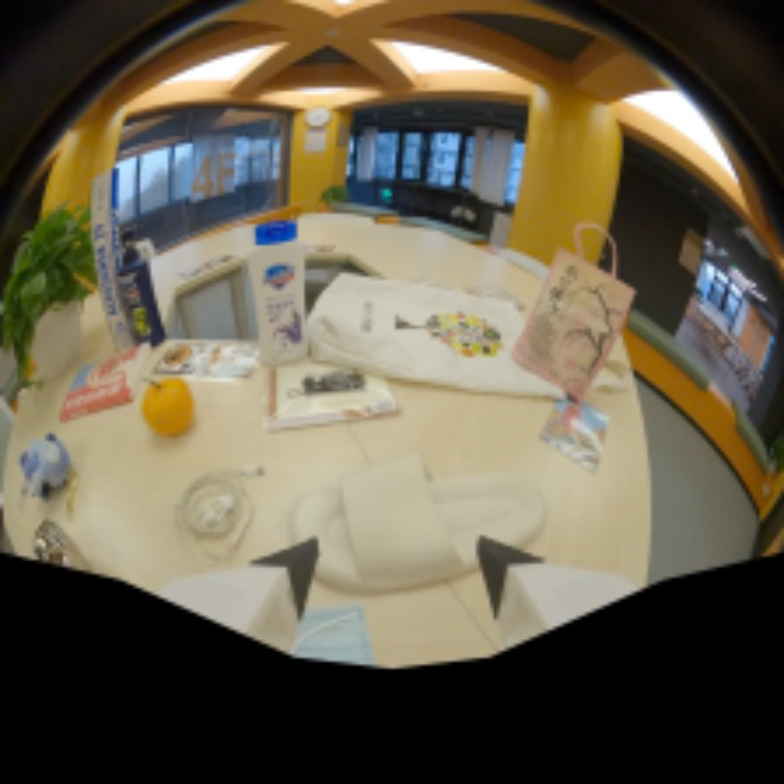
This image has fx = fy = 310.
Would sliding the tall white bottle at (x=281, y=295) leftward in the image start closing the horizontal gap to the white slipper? no
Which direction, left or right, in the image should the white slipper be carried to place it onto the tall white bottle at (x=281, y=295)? left
